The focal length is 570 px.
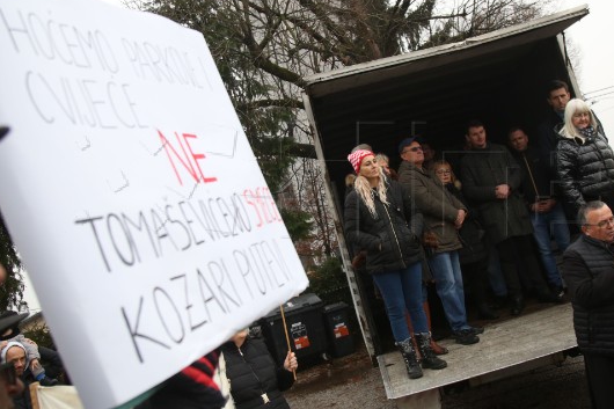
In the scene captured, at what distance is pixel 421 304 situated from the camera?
17.4 ft

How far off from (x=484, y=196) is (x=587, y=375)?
9.79 feet

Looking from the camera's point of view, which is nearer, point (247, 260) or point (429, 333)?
point (247, 260)

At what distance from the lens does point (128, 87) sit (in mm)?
1746

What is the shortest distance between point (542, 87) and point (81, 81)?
6.95 meters

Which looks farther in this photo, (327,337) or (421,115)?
(327,337)

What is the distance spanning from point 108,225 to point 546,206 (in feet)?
20.4

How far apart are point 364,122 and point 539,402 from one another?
4.49m

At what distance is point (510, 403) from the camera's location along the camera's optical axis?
22.1 ft

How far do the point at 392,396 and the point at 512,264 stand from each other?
3.05m

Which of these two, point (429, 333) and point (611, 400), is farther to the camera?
point (429, 333)

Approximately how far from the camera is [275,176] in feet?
46.7

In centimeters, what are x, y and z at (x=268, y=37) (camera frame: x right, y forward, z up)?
(-98, 1468, 428)

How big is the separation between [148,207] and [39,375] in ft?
16.8

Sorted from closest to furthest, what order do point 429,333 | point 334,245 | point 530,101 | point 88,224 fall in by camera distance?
point 88,224
point 429,333
point 530,101
point 334,245

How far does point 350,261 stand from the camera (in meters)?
6.26

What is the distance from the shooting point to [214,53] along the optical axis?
13.9 metres

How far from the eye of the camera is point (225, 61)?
45.5 ft

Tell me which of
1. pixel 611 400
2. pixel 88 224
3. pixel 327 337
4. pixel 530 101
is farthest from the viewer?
pixel 327 337

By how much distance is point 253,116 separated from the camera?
1412 centimetres

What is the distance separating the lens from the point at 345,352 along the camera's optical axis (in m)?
12.3

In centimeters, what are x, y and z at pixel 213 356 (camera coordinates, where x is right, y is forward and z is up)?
(-25, 160, -41)

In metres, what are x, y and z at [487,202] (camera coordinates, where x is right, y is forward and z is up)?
(2.19, 6.82, 0.03)
